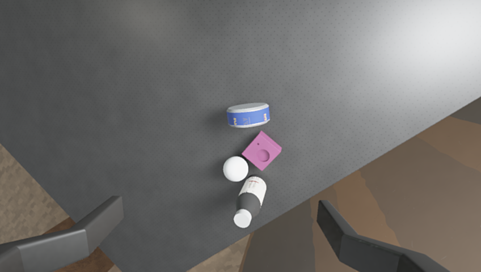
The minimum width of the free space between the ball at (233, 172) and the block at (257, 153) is 1.0 centimeters.
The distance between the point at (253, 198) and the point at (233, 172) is 7.3 centimeters.
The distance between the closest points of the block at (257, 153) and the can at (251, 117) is 2.9 centimeters.
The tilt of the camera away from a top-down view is 22 degrees.
